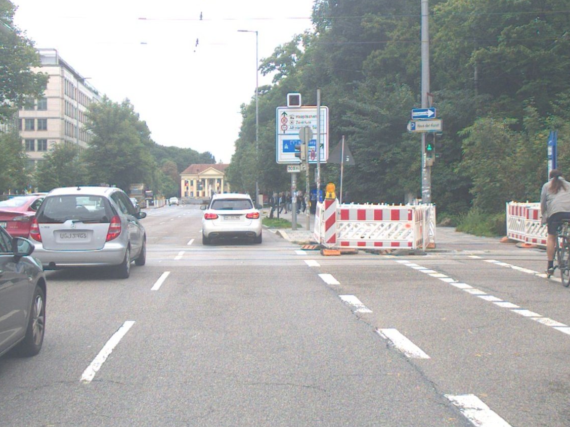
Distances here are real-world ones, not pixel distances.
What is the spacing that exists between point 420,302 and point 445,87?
32751mm

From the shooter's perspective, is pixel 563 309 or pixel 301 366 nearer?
pixel 301 366

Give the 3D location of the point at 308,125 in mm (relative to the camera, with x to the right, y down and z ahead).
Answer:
(1036, -3761, 36622)

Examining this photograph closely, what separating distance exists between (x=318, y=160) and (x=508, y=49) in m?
9.14

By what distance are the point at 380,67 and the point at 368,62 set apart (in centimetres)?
88

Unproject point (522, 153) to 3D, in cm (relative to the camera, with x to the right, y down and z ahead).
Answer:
(795, -194, 2785)

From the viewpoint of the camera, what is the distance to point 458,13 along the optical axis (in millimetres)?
36671

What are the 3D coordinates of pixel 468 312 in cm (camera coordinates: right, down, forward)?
(240, 123, 1091)

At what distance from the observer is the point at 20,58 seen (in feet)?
135

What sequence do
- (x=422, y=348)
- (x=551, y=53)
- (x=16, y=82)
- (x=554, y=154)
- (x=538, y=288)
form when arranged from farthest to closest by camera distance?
(x=16, y=82) > (x=551, y=53) > (x=554, y=154) > (x=538, y=288) > (x=422, y=348)

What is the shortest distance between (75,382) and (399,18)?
152 ft

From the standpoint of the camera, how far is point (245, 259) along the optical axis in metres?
18.5

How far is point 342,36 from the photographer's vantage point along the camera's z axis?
46.6m

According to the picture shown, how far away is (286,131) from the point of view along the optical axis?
1443 inches

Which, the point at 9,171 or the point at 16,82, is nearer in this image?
the point at 16,82

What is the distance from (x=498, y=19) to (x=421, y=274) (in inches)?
904

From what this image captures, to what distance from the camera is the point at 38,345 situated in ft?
24.1

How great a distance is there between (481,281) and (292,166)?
23.1 m

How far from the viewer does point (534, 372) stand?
730 cm

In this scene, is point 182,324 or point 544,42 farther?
point 544,42

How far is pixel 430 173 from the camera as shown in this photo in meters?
39.1

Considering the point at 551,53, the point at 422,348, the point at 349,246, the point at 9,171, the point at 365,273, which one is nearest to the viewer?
the point at 422,348

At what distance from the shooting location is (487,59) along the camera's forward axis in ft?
114
